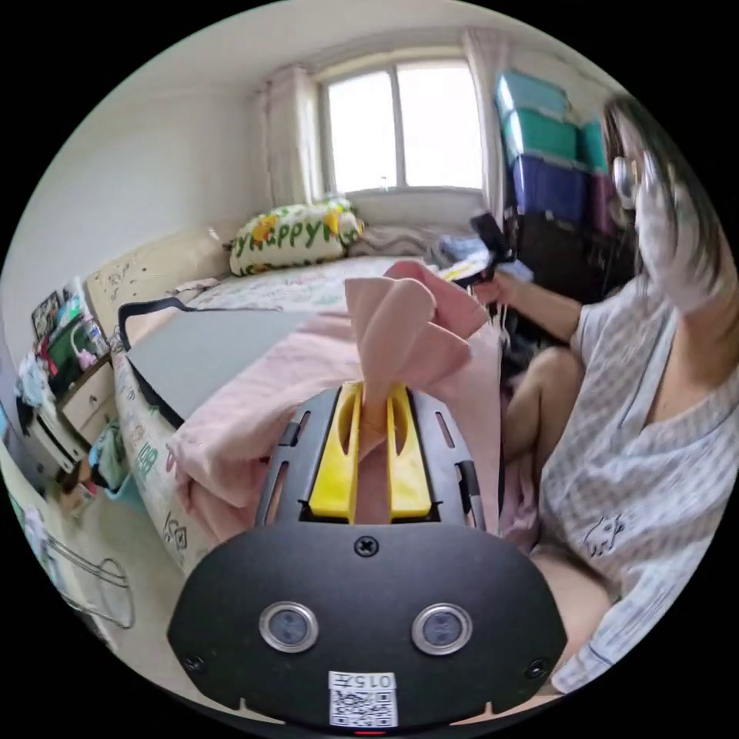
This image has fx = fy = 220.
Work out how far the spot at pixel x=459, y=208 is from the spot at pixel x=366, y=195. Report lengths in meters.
Approx. 1.018 meters.
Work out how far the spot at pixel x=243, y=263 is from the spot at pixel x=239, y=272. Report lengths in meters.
Approx. 0.117 meters.
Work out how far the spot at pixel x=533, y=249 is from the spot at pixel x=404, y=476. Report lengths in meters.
Approx. 1.622 meters.
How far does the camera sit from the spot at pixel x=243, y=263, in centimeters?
Approx. 177.2 centimeters.
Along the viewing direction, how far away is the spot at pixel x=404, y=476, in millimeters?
Approx. 71 millimeters.
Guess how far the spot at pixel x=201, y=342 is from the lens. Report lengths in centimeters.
Approx. 73.2 centimeters.
